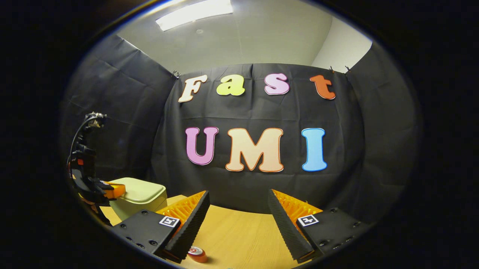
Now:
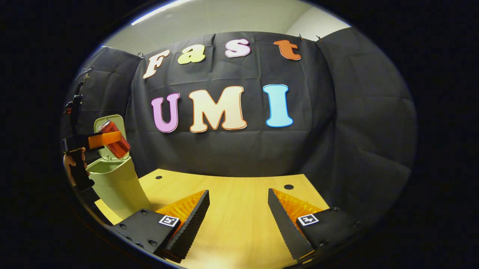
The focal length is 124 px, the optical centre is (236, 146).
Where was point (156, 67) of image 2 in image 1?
[193, 92]
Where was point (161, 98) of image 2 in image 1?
[197, 129]
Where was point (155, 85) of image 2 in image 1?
[192, 113]
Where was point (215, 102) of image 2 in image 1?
[254, 143]
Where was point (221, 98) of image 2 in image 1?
[261, 139]
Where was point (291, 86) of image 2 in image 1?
[327, 129]
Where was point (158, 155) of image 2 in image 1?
[184, 183]
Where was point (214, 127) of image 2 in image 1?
[251, 168]
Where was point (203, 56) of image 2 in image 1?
[243, 89]
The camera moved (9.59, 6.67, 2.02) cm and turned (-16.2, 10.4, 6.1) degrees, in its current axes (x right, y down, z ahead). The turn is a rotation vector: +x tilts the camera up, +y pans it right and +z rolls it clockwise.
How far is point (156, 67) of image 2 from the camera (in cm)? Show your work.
Match in image 1: (193, 92)
Lens distortion: too large to triangulate
Depth by eye: about 75.9 cm
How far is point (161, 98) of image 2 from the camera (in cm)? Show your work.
Match in image 1: (197, 129)
Lens distortion: too large to triangulate
Depth by eye: about 80.5 cm
